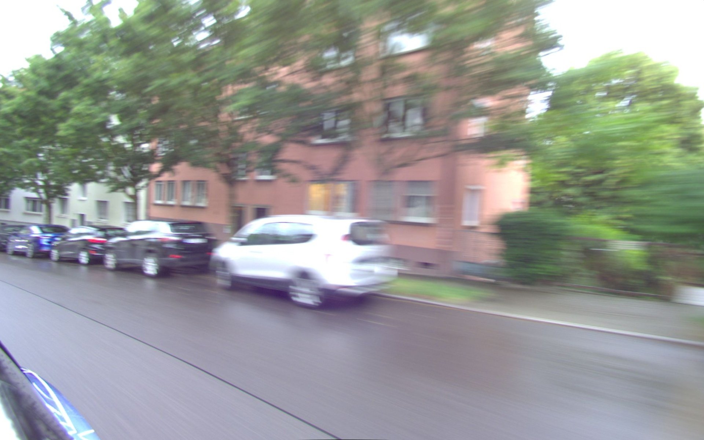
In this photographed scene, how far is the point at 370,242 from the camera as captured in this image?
21.8 feet

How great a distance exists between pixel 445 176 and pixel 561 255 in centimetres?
401

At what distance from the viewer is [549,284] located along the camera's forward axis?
9828 millimetres

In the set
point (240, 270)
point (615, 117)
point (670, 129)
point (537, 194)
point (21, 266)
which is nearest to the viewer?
point (240, 270)

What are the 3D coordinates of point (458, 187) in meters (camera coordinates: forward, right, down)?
(11.61, 3.56, -0.97)

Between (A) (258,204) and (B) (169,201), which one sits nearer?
(A) (258,204)

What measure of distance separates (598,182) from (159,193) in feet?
87.5

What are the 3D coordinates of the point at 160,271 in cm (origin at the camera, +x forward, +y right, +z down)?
(999, -509, 140)

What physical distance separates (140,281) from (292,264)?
562 cm

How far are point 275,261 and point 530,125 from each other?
20.6ft

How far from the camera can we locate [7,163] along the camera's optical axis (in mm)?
21273

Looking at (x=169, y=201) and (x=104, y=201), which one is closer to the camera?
(x=169, y=201)

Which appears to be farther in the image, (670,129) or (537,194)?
(537,194)

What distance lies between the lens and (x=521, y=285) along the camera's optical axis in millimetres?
10271

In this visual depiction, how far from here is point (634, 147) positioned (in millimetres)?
9999

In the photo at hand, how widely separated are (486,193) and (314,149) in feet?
23.0

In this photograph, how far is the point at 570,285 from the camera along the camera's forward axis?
31.5 feet

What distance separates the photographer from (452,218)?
11.7 metres

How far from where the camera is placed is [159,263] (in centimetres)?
993

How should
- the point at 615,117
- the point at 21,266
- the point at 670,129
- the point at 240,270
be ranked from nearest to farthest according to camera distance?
the point at 240,270, the point at 670,129, the point at 615,117, the point at 21,266

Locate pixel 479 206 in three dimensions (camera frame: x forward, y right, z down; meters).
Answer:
(13.37, 4.85, -0.42)

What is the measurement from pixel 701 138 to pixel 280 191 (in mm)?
23655

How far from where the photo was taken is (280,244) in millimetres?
7034
